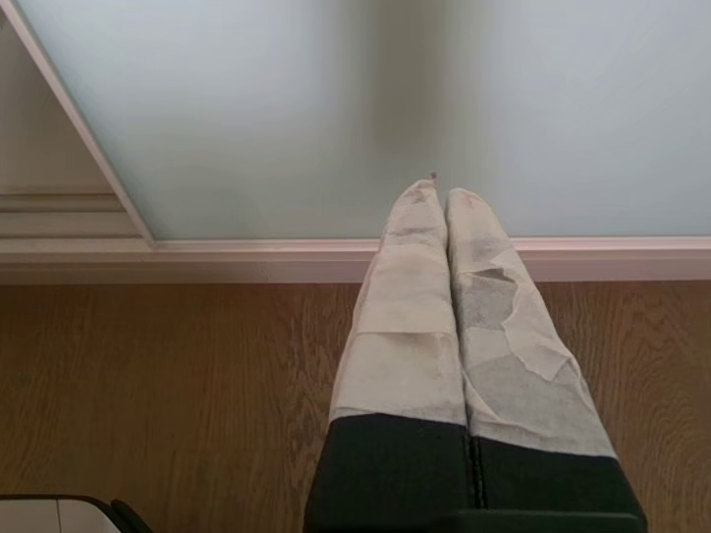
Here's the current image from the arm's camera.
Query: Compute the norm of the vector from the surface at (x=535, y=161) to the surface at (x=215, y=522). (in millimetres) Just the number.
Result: 550
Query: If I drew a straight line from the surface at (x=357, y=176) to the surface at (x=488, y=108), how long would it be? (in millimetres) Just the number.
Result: 170
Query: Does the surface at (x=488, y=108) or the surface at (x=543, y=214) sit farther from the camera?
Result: surface at (x=543, y=214)
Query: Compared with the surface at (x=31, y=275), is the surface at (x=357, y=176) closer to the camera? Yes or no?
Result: yes
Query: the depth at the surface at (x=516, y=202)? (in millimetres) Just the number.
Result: 743
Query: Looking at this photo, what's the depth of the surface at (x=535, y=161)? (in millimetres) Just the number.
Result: 676
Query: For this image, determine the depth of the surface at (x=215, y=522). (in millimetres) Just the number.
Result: 750
